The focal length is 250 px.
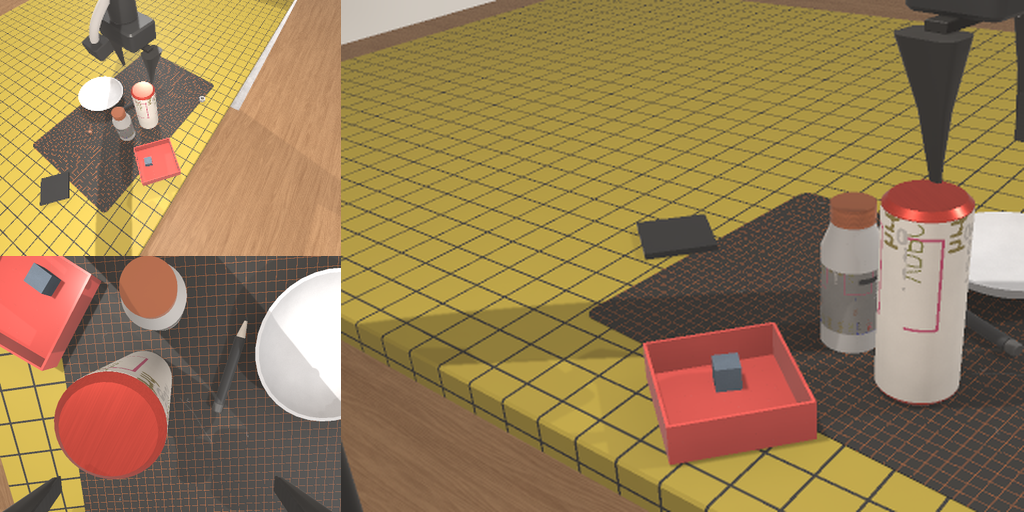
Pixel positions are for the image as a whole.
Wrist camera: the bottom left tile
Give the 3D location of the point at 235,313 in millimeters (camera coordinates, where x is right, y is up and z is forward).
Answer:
(59, 65, 231)

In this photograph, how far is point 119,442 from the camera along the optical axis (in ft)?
0.376

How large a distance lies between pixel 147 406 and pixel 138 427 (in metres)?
0.010

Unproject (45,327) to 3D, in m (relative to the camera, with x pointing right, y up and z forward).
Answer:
(-0.116, 0.052, 0.235)

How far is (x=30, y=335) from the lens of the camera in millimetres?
236

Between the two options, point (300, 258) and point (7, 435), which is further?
point (7, 435)

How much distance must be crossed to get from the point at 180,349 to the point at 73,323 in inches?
3.87

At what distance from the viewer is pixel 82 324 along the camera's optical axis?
23.6 cm

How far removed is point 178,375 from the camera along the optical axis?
244 millimetres

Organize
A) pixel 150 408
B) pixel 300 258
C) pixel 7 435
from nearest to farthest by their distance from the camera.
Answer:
pixel 150 408
pixel 300 258
pixel 7 435

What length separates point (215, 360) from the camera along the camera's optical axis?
24.0 centimetres

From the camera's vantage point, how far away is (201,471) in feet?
0.865

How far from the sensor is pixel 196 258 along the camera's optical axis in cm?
22.3

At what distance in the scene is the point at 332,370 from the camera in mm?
235

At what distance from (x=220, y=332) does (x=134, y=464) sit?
15.8 cm

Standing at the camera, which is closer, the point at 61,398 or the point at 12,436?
the point at 61,398

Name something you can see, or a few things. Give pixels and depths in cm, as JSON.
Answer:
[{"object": "pen", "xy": [229, 368], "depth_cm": 23.2}, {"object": "bottle", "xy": [152, 293], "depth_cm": 13.0}, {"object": "cube", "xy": [42, 280], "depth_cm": 21.0}, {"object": "bowl", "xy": [303, 348], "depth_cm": 23.2}, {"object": "can", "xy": [116, 416], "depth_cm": 11.2}, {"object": "tray", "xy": [40, 313], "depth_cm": 23.2}]
